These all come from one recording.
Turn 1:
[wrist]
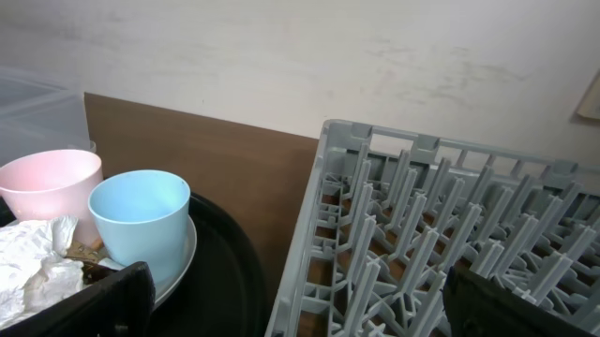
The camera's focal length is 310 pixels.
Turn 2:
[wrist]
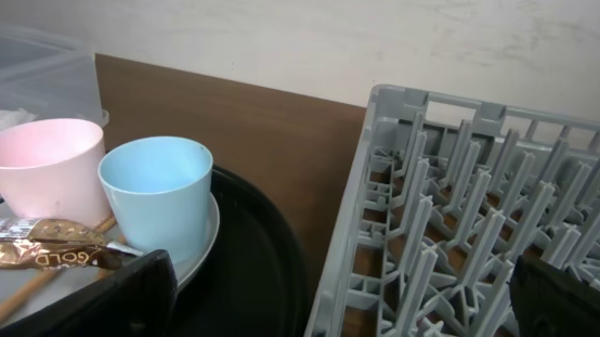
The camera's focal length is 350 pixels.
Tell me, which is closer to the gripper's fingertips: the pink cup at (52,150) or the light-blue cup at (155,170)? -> the light-blue cup
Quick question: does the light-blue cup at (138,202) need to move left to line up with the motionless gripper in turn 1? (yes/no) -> no
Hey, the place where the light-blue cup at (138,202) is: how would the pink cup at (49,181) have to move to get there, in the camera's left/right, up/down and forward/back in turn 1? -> right by 8.6 cm, down by 2.1 cm, forward by 0.4 cm
